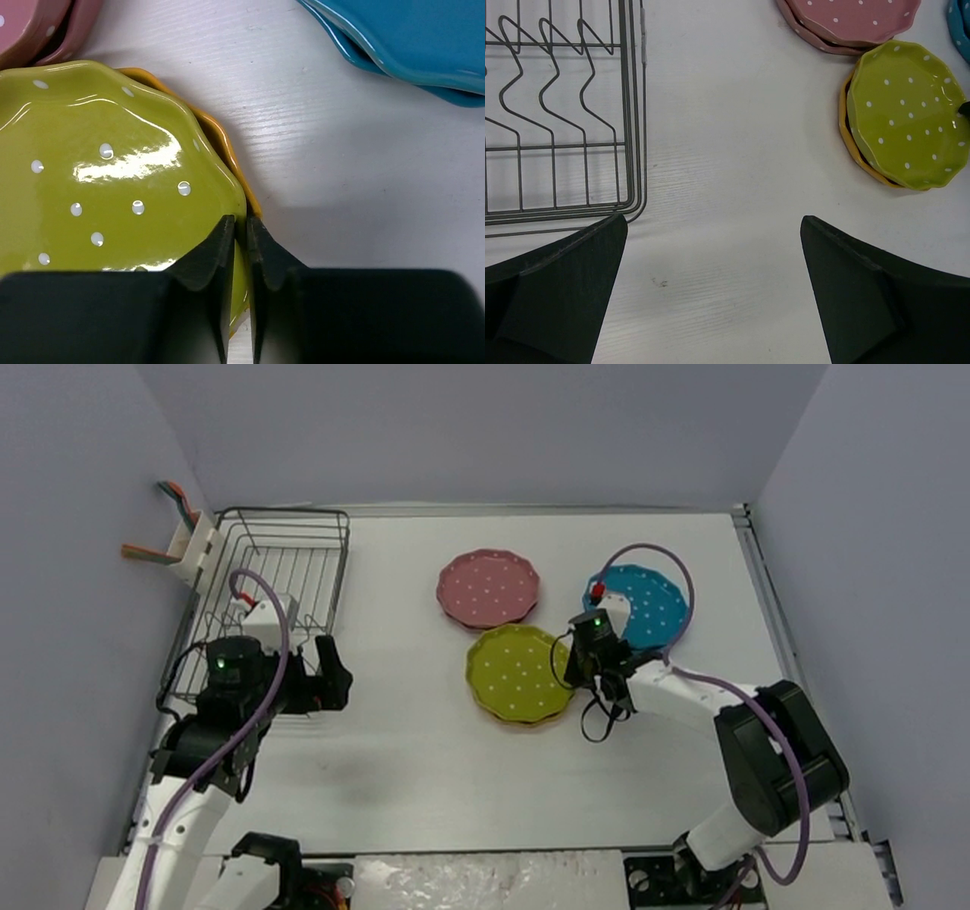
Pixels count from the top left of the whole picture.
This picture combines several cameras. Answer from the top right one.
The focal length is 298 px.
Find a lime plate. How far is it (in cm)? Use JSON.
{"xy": [908, 114], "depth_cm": 37.6}
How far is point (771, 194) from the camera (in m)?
0.355
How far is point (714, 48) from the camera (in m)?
0.362
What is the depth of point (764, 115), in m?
0.366
